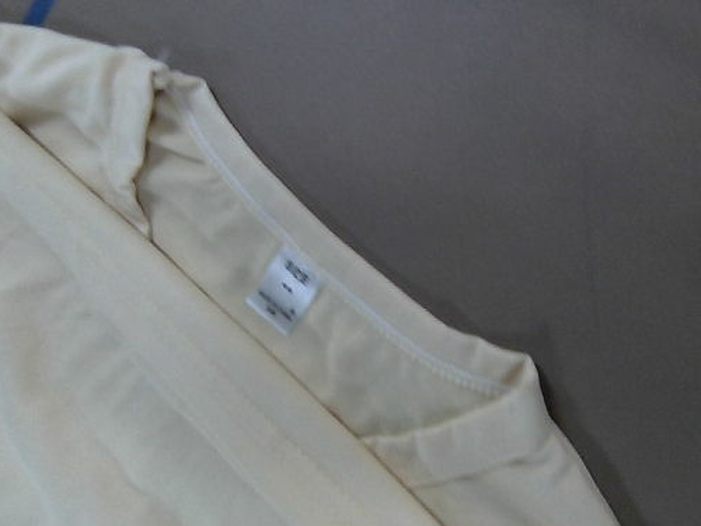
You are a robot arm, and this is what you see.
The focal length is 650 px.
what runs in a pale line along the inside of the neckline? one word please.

stitching

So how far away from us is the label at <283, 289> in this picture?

Approximately 24.9 centimetres.

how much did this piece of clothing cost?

the photo doesn't show what it cost, so i can't tell.

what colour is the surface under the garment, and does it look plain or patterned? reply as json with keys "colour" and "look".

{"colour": "greyish brown", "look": "plain"}

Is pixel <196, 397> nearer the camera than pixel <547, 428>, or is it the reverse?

Pixel <547, 428>.

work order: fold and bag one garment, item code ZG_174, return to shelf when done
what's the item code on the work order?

it's ZG_174

